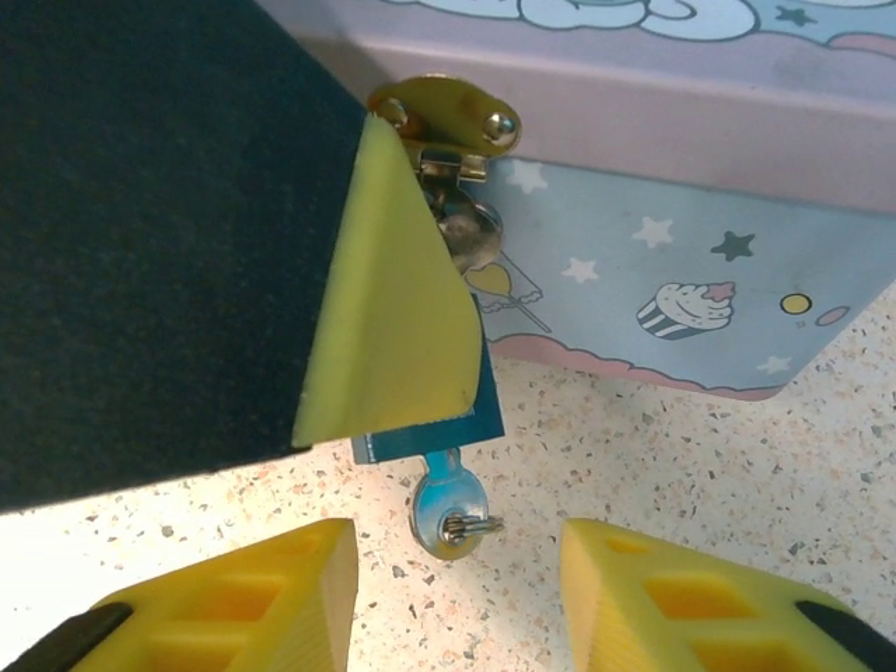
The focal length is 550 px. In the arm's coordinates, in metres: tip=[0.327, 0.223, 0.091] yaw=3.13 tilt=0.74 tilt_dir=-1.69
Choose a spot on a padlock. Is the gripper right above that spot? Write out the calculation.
Padlock: pixel (429, 434)
Where the gripper would land: (458, 545)
Gap right in the picture ≈ -0.006 m
Gap up in the picture ≈ 0.017 m
Picture right, in the arm's axes = (cos(yaw), sin(yaw)) = (cos(3.13), sin(3.13)) = (-1.000, 0.012)
Picture up, in the arm's axes = (-sin(yaw), cos(yaw)) = (-0.012, -1.000)
Move = gap right × picture right + gap up × picture up = -0.006 × (-1.000, 0.012) + 0.017 × (-0.012, -1.000) = (0.006, -0.017) m
Goal = tip + move = (0.327, 0.223) + (0.006, -0.017) = (0.333, 0.206) m
Length of the move = √(0.006² + (-0.017)²) = 0.018 m
Lined up (within 0.02 m)? 0.018 < 0.02, so yes
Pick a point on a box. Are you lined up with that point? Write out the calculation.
Box: pixel (672, 210)
Where the gripper would land: (458, 545)
Gap right in the picture ≈ 0.032 m
Gap up in the picture ≈ 0.051 m
Picture right, in the arm's axes = (cos(yaw), sin(yaw)) = (cos(3.13), sin(3.13)) = (-1.000, 0.012)
Picture up, in the arm's axes = (-sin(yaw), cos(yaw)) = (-0.012, -1.000)
Move = gap right × picture right + gap up × picture up = 0.032 × (-1.000, 0.012) + 0.051 × (-0.012, -1.000) = (-0.033, -0.051) m
Goal = tip + move = (0.327, 0.223) + (-0.033, -0.051) = (0.294, 0.172) m
Length of the move = √((-0.033)² + (-0.051)²) = 0.061 m
Lined up (within 0.02 m)? 0.061 ≥ 0.02, so no
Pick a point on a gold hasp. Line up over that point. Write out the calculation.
Gold hasp: pixel (448, 115)
Where the gripper would land: (458, 545)
Gap right in the picture ≈ -0.004 m
Gap up in the picture ≈ 0.062 m
Picture right, in the arm's axes = (cos(yaw), sin(yaw)) = (cos(3.13), sin(3.13)) = (-1.000, 0.012)
Picture up, in the arm's axes = (-sin(yaw), cos(yaw)) = (-0.012, -1.000)
Move = gap right × picture right + gap up × picture up = -0.004 × (-1.000, 0.012) + 0.062 × (-0.012, -1.000) = (0.003, -0.062) m
Goal = tip + move = (0.327, 0.223) + (0.003, -0.062) = (0.330, 0.161) m
Length of the move = √(0.003² + (-0.062)²) = 0.062 m
Lined up to begin with (within 0.02 m)? 0.062 ≥ 0.02, so no
